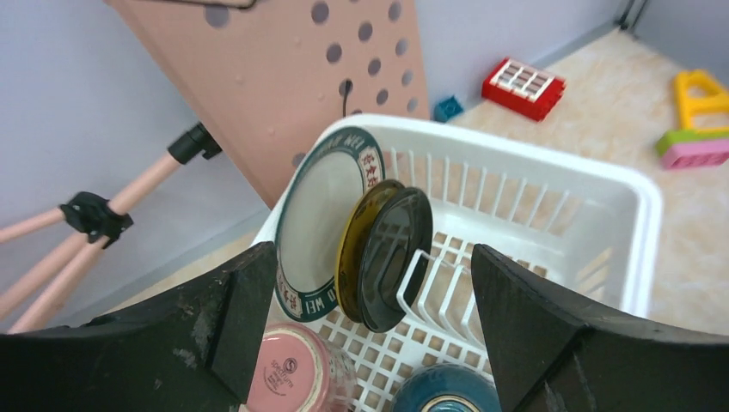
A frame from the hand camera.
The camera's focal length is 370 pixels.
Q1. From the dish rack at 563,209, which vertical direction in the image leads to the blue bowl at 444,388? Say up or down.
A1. Down.

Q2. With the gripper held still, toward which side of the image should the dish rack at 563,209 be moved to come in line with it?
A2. Left.

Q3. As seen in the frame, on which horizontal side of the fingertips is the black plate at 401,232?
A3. Right.

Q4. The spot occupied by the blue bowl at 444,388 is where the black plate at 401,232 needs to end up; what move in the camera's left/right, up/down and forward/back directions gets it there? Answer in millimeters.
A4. 34 mm right, then 135 mm down, then 53 mm back.

